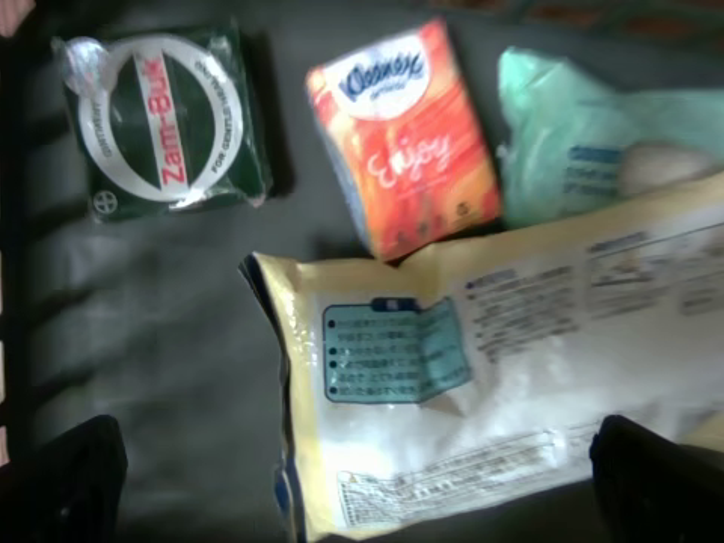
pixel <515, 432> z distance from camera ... 175 mm
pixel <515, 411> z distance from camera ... 174 mm
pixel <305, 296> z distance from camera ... 165 mm
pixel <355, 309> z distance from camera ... 168 mm
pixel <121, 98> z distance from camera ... 168 mm
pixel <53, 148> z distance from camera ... 186 mm
